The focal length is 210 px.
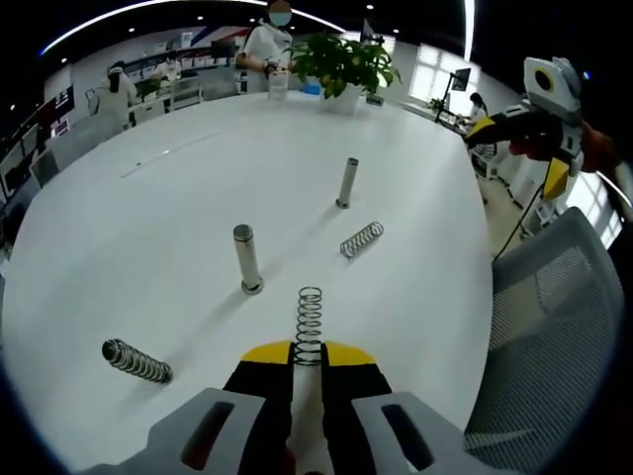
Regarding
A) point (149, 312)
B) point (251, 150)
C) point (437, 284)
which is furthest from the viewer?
point (251, 150)

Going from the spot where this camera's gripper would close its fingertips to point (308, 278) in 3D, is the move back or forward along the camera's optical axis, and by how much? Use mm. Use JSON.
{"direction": "forward", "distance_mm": 51}

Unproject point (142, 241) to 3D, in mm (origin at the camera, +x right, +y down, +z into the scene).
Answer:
(-176, -5, 167)

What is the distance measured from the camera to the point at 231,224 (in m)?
0.198

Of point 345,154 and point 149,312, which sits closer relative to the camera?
point 149,312

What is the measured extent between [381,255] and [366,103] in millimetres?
1308

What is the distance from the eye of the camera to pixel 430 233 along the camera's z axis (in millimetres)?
228

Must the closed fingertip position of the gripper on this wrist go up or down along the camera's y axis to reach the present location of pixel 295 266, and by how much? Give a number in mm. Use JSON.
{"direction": "up", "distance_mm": 42}

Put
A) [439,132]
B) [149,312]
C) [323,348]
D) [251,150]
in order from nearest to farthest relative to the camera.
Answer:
1. [323,348]
2. [149,312]
3. [251,150]
4. [439,132]

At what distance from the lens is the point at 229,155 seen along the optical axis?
1.006 feet

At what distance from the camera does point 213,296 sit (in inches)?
5.67

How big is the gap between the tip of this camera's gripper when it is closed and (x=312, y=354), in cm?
1.5

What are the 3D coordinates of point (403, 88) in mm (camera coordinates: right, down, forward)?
(2236, -3852, 3634)

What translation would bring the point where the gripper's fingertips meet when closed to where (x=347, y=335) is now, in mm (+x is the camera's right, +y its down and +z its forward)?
(22, 4, 21)

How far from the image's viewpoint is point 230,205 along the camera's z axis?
0.713 ft

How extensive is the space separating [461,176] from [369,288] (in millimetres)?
469

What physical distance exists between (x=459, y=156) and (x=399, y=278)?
0.712 metres

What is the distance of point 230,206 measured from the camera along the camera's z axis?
0.216 m

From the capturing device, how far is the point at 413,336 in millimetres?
138

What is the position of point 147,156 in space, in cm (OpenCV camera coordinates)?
(-34.1, -18.8, 30.7)

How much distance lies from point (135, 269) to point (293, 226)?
0.166 metres

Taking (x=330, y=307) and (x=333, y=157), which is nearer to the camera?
(x=330, y=307)

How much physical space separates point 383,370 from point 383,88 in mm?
5816

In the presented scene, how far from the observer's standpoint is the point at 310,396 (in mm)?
105

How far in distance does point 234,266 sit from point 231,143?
0.953ft

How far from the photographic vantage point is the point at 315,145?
365 millimetres

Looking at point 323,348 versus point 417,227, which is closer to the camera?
point 323,348
